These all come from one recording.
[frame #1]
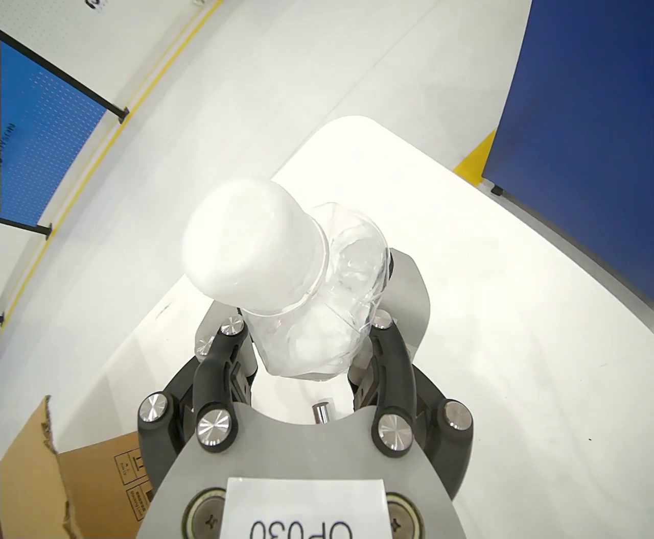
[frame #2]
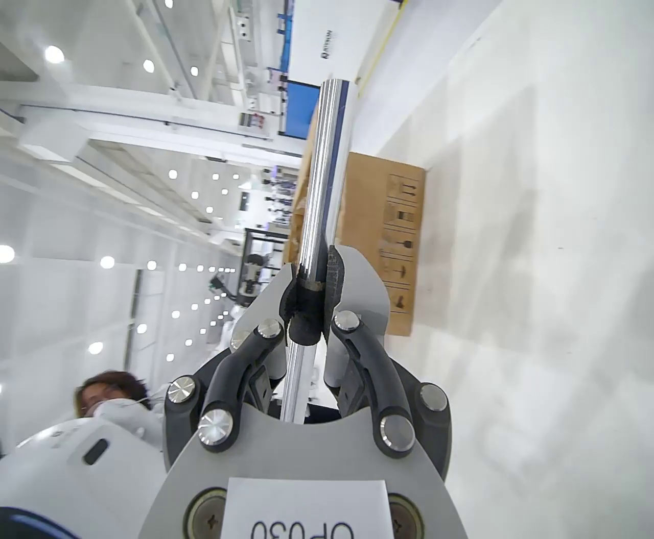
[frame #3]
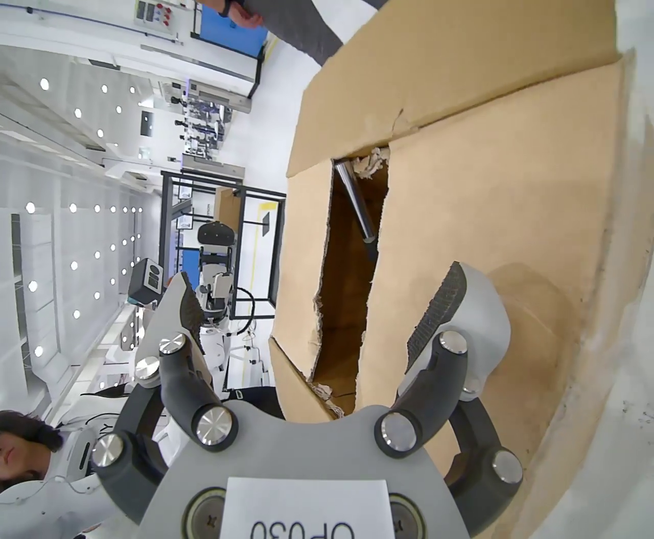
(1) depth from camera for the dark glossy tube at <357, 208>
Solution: 24.2 centimeters
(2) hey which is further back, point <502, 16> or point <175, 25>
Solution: point <175, 25>
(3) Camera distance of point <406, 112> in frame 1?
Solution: 98.0 centimeters
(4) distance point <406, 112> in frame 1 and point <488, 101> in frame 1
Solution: 30.6 centimeters
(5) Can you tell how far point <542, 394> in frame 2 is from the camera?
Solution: 14.9 centimeters
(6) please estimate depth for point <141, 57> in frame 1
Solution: 188.8 centimeters
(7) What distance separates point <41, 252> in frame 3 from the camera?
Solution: 403.0 centimeters
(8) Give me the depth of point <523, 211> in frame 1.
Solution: 76.1 centimeters
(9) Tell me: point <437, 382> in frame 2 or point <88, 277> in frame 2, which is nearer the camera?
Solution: point <437, 382> in frame 2
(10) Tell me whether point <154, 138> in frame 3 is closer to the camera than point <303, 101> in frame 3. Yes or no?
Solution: no
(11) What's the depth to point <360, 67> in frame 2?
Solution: 327.4 centimeters
